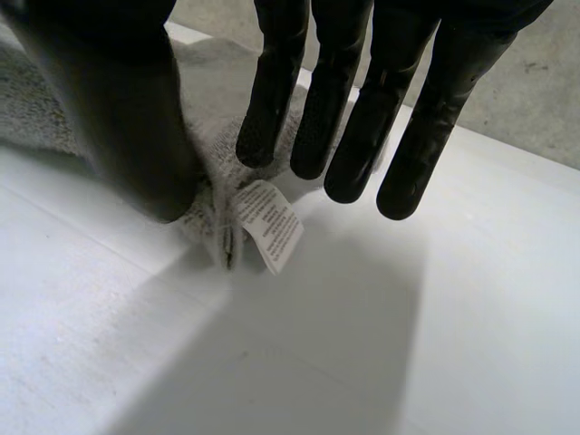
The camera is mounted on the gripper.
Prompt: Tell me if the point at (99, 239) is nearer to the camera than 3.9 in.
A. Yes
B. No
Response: B

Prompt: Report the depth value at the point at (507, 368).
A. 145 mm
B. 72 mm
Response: A

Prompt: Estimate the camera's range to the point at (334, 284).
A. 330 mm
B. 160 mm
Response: B

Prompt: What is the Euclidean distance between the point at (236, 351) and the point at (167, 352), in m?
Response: 0.022 m

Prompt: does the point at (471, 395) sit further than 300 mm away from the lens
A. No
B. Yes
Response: A

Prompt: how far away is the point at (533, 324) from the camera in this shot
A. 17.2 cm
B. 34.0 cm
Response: A

